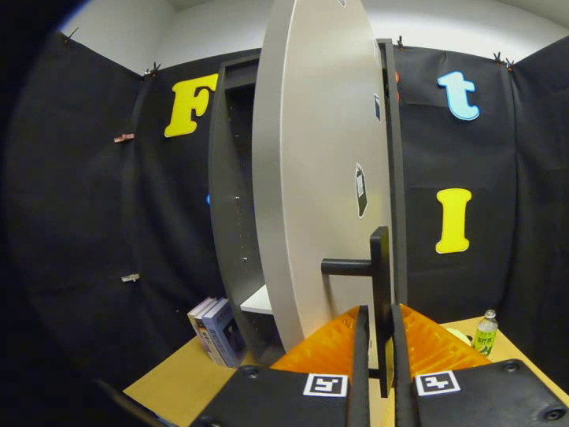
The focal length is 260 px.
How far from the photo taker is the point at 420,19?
818 millimetres

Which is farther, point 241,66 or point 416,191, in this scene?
point 416,191

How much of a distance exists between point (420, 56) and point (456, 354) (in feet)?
4.182

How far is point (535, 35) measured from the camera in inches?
23.42

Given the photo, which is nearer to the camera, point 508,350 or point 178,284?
point 508,350

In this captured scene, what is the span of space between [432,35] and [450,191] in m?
0.917

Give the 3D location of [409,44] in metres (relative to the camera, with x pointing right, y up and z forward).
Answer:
(0.500, 0.920, 0.859)

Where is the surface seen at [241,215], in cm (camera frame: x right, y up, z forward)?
(-10.0, -0.6, 58.7)

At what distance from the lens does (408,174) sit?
0.908 metres

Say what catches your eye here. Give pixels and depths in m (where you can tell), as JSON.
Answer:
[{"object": "door", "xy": [313, 164]}, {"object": "wooden table", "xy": [183, 380]}, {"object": "dark cabinet", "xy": [230, 203], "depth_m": 0.550}, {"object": "white shelf", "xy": [258, 300], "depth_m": 0.570}, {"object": "small bottle", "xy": [485, 333], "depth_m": 0.439}]

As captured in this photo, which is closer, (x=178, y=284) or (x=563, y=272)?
(x=563, y=272)

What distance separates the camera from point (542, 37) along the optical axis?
1.895 feet

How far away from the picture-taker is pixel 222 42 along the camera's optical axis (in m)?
1.003

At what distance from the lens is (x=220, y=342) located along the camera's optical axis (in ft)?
2.036

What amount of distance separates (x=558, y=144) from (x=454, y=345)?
108.4cm

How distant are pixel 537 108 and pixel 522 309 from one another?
106.8 centimetres

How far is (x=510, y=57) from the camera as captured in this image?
0.707 metres

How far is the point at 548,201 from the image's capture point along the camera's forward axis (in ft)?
1.965
